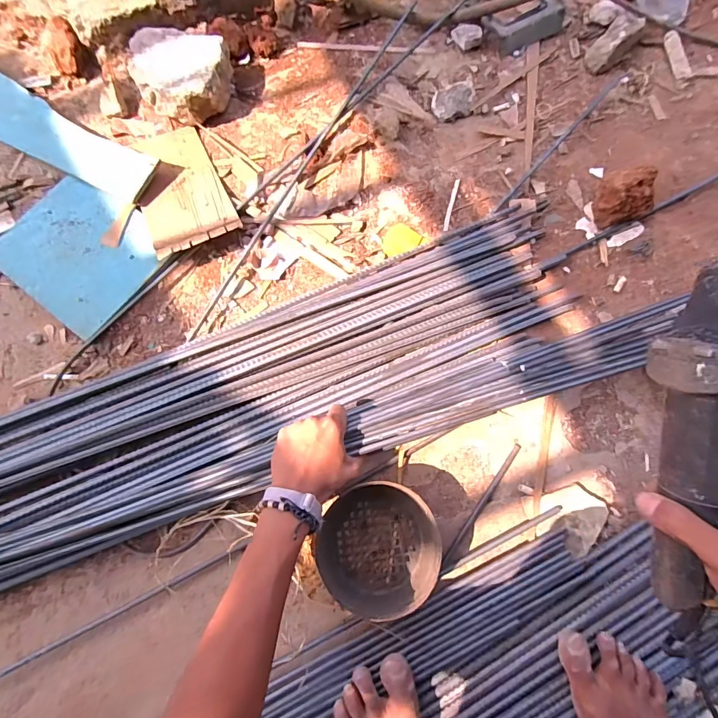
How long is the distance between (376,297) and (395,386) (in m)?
0.130

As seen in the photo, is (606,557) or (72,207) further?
(72,207)

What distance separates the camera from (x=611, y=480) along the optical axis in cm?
52.7

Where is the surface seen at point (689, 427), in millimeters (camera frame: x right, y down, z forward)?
(236, 49, 285)

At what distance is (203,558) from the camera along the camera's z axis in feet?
1.683

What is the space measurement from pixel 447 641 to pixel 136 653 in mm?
369

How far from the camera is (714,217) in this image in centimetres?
62.1

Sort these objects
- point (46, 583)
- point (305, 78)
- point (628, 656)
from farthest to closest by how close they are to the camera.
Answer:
1. point (305, 78)
2. point (46, 583)
3. point (628, 656)

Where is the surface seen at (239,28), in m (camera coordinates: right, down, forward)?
(-0.198, -0.544, 0.657)

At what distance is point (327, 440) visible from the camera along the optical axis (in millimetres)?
447

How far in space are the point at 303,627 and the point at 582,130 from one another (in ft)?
2.771

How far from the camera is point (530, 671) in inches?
18.46

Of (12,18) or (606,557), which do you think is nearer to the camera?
(606,557)

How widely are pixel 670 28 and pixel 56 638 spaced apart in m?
1.293

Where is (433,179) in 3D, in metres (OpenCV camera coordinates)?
(0.117, -0.283, 0.629)

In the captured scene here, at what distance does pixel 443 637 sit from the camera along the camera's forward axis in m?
0.470

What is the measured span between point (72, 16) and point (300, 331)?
641 mm

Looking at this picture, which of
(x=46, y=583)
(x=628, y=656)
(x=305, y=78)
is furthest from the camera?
(x=305, y=78)

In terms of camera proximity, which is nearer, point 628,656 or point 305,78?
point 628,656

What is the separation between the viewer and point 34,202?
2.054ft

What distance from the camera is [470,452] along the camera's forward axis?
543 mm

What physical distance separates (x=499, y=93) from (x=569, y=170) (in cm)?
17.7

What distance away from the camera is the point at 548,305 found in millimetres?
587
